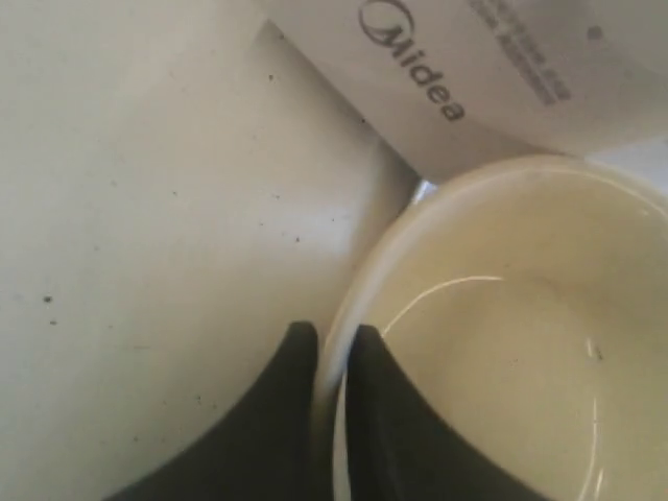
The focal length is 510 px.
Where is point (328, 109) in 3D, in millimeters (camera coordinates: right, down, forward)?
(-1, -38, 162)

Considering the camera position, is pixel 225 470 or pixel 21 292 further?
pixel 21 292

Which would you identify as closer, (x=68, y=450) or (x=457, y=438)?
(x=457, y=438)

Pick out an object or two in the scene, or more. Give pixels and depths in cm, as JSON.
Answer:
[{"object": "bowl", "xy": [501, 346], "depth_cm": 16.3}]

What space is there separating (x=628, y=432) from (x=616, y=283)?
0.153ft

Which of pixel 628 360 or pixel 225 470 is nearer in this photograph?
pixel 225 470

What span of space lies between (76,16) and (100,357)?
0.082m

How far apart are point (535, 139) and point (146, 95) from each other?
101 mm

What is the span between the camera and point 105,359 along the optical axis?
0.383 ft

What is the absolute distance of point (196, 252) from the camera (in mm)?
132

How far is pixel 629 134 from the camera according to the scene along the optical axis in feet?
0.393

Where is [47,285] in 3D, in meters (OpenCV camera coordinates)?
(-0.062, 0.012, 0.113)

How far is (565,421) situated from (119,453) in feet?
0.423

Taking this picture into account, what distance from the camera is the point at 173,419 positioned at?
121 mm

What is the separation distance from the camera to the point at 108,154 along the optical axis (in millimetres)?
125

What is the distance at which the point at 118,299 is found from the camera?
0.395ft

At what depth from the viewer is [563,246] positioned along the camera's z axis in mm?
154

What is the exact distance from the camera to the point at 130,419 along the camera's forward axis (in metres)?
0.117
